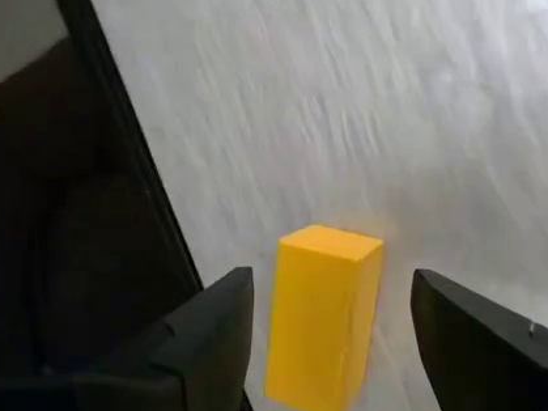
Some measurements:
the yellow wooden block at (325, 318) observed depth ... 0.139m
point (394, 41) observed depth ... 0.148m
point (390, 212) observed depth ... 0.157m
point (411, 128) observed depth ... 0.149m
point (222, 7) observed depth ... 0.183m
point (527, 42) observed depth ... 0.126m
